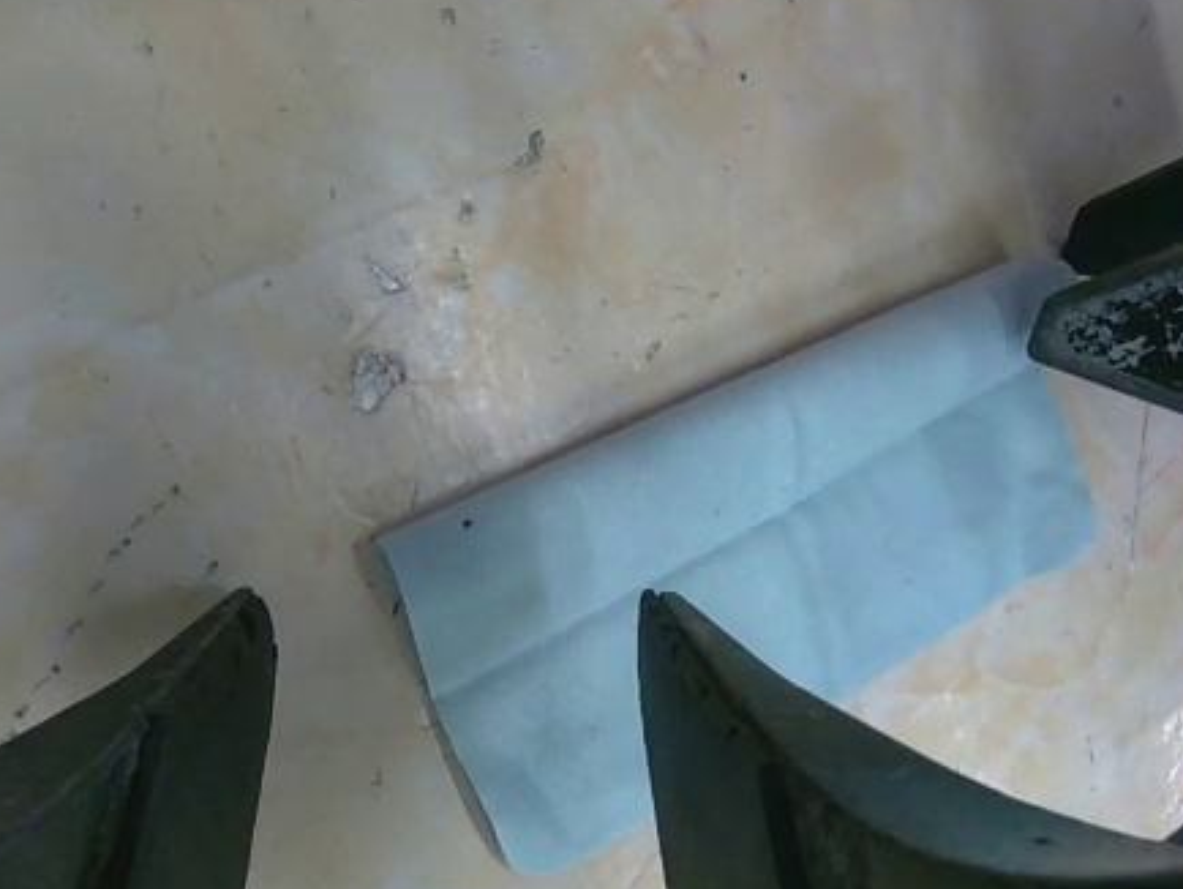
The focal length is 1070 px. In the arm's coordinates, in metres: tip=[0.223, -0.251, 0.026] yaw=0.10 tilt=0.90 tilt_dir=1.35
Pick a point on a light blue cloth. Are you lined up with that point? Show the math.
Light blue cloth: pixel (851, 497)
Spot straight below the gripper: (432, 611)
Error right in the picture ≈ 0.081 m
Error up in the picture ≈ 0.015 m
Picture right, in the arm's axes = (cos(yaw), sin(yaw)) = (cos(0.10), sin(0.10)) = (0.995, 0.100)
Picture up, in the arm's axes = (-sin(yaw), cos(yaw)) = (-0.100, 0.995)
Move = error right × picture right + error up × picture up = 0.081 × (0.995, 0.100) + 0.015 × (-0.100, 0.995) = (0.079, 0.023) m
Goal = tip + move = (0.223, -0.251) + (0.079, 0.023) = (0.302, -0.228) m
Length of the move = √(0.079² + 0.023²) = 0.082 m
Lined up (within 0.02 m)? 0.082 ≥ 0.02, so no
